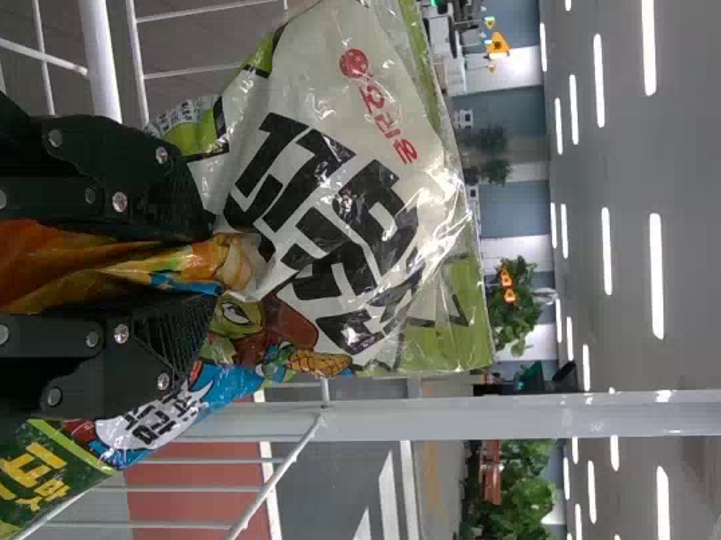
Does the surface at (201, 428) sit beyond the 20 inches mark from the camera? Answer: no
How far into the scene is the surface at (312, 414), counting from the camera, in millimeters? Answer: roughly 254 millimeters
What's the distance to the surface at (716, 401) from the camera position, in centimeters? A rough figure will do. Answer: roughly 22 centimeters
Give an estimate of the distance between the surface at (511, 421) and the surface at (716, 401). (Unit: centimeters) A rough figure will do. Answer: roughly 9 centimeters
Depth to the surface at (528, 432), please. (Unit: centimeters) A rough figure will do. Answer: roughly 24 centimeters
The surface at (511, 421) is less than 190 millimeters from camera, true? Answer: no
